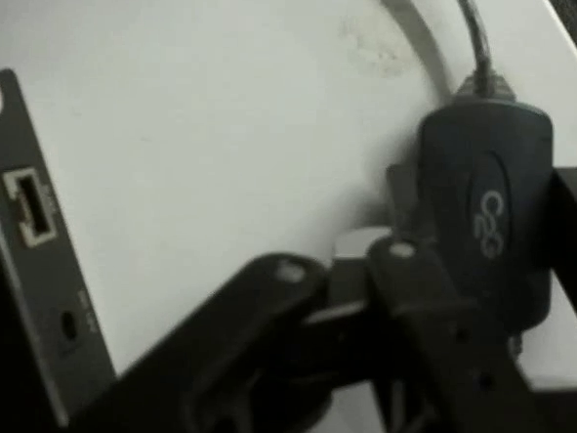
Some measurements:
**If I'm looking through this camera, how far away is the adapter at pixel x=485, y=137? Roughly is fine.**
Roughly 14 cm from the viewpoint.

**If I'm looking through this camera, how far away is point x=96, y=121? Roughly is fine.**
Roughly 18 cm from the viewpoint.

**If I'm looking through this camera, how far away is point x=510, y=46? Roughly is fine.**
Roughly 17 cm from the viewpoint.

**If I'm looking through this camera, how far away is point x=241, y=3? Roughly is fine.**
Roughly 17 cm from the viewpoint.

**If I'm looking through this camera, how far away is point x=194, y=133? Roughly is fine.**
Roughly 18 cm from the viewpoint.

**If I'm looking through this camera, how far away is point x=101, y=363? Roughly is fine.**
Roughly 18 cm from the viewpoint.

